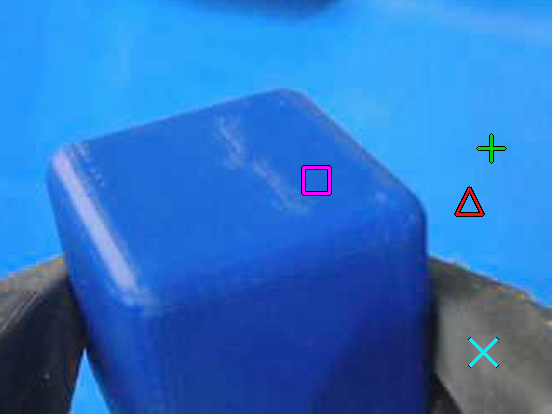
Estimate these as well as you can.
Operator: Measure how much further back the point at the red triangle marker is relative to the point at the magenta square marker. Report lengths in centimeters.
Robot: 47.5 cm
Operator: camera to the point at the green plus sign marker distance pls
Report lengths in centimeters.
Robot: 63.2 cm
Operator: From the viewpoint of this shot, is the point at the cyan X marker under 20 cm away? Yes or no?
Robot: yes
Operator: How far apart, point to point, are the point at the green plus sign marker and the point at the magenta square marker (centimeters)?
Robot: 51.6 cm
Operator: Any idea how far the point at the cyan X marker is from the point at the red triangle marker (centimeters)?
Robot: 50.0 cm
